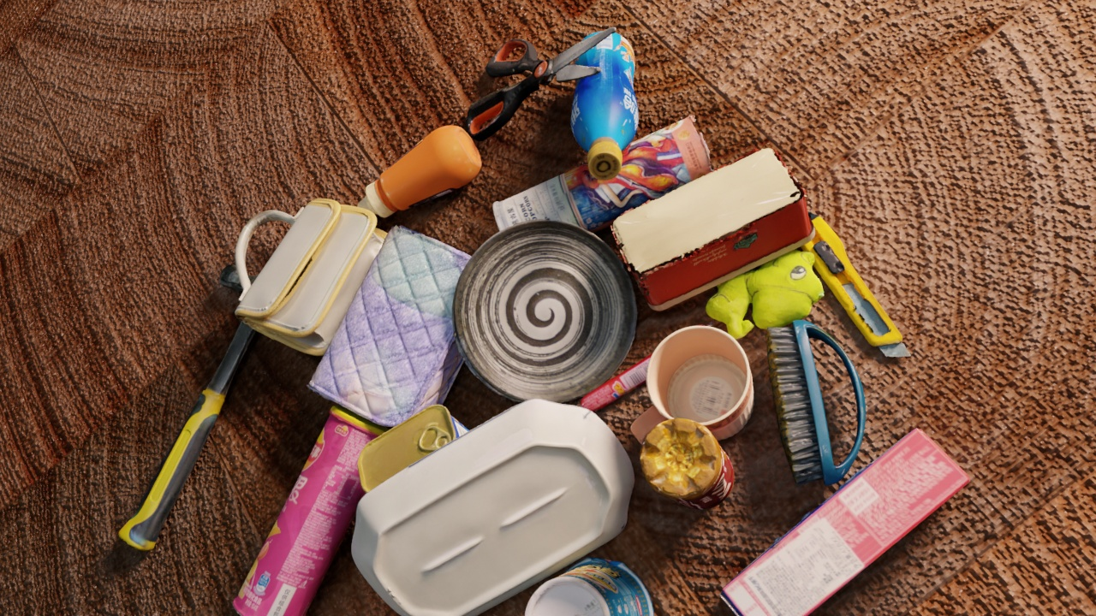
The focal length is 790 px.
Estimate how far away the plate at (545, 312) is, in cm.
76.2
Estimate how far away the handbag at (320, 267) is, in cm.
85.8
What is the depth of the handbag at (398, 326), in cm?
80.3
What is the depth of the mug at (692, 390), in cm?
67.8
